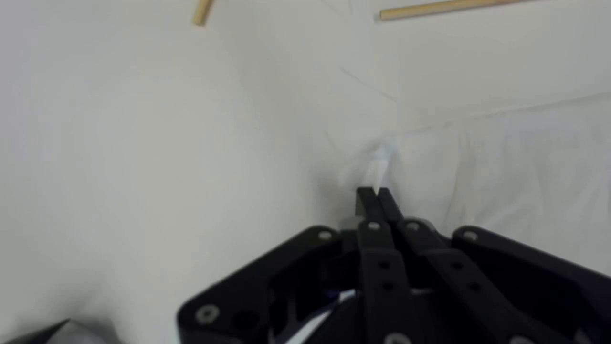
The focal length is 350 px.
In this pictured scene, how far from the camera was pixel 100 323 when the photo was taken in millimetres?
187

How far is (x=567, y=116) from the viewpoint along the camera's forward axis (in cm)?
18.7

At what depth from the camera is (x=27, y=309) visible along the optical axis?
0.189m

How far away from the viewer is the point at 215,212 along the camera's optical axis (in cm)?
18.9

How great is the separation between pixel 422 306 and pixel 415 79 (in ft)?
0.440

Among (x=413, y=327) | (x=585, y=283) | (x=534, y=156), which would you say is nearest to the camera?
(x=413, y=327)

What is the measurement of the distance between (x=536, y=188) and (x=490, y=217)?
2.9cm

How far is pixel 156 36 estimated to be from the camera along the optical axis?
0.192 metres

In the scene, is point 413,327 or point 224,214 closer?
point 413,327

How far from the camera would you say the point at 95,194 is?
19.0cm

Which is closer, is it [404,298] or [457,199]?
[404,298]

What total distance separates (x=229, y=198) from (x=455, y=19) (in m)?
0.156

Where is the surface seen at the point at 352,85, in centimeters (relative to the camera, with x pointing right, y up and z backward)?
(2.4, 4.7, -19.0)

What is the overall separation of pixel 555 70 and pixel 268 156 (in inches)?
6.33

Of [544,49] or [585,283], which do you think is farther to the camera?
[544,49]

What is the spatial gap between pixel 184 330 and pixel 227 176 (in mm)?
117

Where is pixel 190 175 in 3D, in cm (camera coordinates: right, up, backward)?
(-6.4, -0.1, -19.0)

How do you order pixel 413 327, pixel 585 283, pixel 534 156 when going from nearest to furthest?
pixel 413 327 → pixel 585 283 → pixel 534 156

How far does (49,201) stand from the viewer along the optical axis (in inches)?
7.49

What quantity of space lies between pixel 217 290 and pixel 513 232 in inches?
6.35

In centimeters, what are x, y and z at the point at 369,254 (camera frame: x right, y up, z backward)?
(1.8, -2.4, -10.2)

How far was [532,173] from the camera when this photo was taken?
0.186m

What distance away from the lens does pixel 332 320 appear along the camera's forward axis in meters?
0.087
